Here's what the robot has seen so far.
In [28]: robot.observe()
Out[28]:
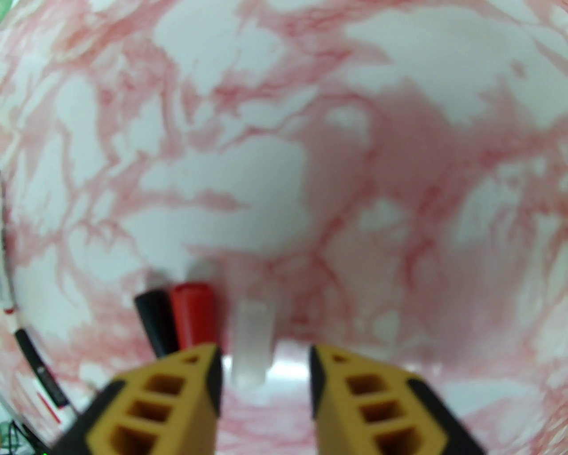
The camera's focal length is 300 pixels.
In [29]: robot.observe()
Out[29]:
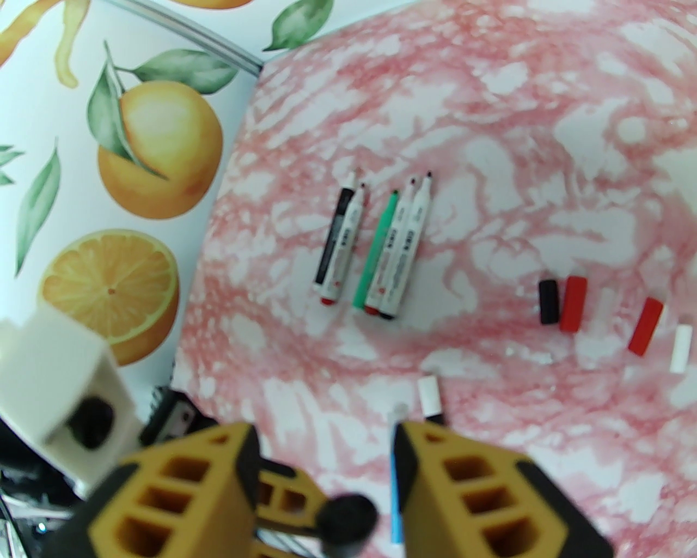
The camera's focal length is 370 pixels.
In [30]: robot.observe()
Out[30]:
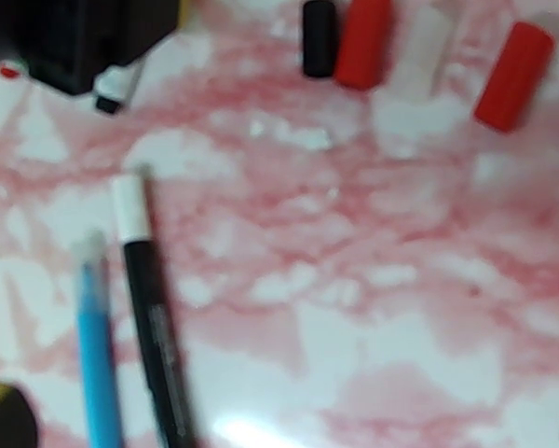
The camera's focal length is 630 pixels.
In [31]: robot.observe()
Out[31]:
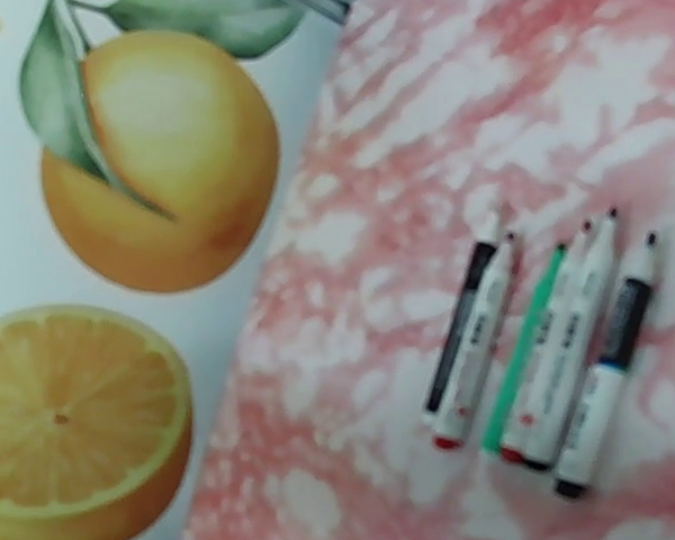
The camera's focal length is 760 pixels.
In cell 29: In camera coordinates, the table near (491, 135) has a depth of 11.2in.
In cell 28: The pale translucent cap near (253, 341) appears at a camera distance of 4.4in.
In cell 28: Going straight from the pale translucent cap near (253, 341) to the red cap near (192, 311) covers 1.1in.
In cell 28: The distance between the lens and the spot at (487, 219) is 3.4in.
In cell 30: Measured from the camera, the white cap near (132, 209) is 11.0in away.
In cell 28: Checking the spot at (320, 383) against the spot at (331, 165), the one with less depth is the spot at (320, 383).
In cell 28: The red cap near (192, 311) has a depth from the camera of 4.2in.
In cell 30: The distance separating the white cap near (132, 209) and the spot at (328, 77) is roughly 4.2in.
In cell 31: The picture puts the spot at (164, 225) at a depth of 30.5in.
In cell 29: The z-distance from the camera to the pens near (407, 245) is 12.1in.
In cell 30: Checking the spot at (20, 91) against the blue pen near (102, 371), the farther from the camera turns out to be the spot at (20, 91).
